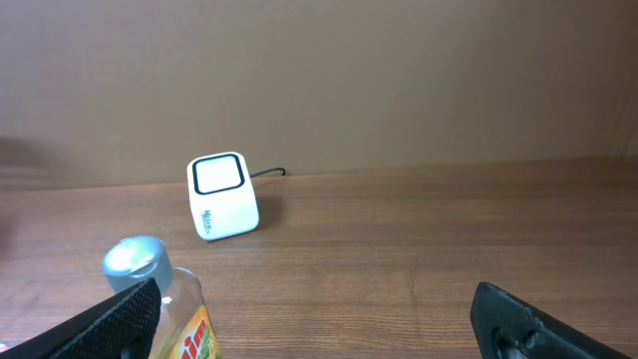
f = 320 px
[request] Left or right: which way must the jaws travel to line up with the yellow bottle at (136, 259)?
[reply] Left.
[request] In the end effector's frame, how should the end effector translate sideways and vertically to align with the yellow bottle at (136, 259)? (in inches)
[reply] Left by 3.7 inches, down by 1.5 inches.
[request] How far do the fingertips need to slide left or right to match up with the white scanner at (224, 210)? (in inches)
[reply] Left by 5.1 inches.
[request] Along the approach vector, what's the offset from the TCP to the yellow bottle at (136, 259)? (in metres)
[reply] 0.063 metres.
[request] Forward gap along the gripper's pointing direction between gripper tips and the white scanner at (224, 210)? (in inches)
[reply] 12.5 inches.
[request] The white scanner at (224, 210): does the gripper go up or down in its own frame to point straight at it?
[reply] Down.
